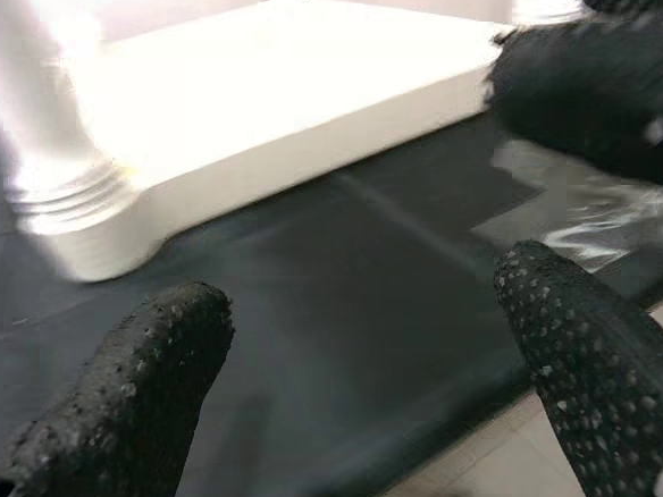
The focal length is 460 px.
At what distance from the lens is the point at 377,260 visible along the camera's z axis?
0.247m

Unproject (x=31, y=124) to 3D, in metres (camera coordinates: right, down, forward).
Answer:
(-0.143, -0.059, 0.219)

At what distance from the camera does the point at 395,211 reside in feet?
0.940

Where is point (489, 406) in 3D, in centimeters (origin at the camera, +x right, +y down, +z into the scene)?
(6.0, 6.0, 17.2)

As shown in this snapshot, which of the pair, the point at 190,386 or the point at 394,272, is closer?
the point at 190,386

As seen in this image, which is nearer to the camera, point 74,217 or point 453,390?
point 453,390

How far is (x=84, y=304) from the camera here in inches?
9.91

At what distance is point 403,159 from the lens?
34.4cm

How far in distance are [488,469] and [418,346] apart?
77.4 cm

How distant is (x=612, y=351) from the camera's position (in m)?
0.065

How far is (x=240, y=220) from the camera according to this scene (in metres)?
0.306

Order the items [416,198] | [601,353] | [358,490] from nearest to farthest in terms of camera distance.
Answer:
[601,353]
[358,490]
[416,198]

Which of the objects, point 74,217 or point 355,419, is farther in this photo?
point 74,217

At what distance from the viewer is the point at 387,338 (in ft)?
0.650

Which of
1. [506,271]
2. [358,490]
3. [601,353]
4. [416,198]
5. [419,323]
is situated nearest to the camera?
[601,353]

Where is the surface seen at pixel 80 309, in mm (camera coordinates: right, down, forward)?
(-137, 33, 249)

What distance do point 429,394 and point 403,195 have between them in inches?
6.12

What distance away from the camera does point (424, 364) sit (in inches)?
7.29

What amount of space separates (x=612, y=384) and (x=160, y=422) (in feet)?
0.217

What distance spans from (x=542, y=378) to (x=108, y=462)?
70 mm

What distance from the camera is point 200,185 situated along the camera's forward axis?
28.2 cm

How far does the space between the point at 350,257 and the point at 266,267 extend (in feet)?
0.155

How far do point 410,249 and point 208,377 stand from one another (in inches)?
6.99
